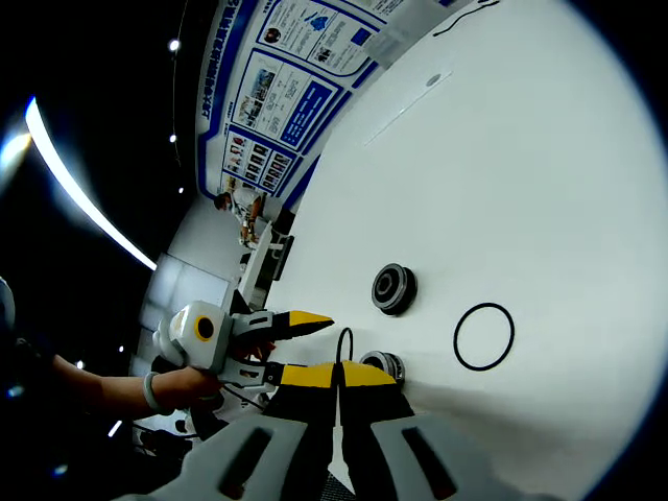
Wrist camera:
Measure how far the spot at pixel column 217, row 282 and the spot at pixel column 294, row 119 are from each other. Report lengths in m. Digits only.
3.20
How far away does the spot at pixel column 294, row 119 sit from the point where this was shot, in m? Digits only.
2.11
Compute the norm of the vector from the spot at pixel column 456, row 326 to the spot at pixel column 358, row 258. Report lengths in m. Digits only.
0.17
